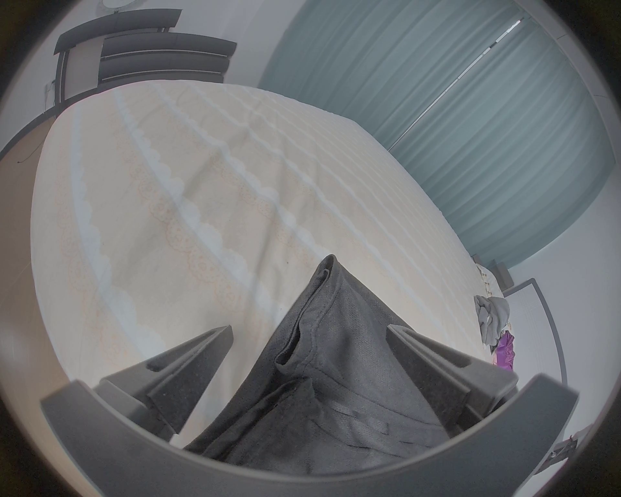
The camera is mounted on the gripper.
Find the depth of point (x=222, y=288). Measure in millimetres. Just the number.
104
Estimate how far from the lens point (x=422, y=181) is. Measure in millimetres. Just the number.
1205
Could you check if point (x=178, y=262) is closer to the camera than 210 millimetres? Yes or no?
Yes.
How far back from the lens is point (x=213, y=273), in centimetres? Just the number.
10.5
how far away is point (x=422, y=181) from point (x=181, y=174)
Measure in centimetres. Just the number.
161.0
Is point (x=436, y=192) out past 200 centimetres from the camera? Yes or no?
No.
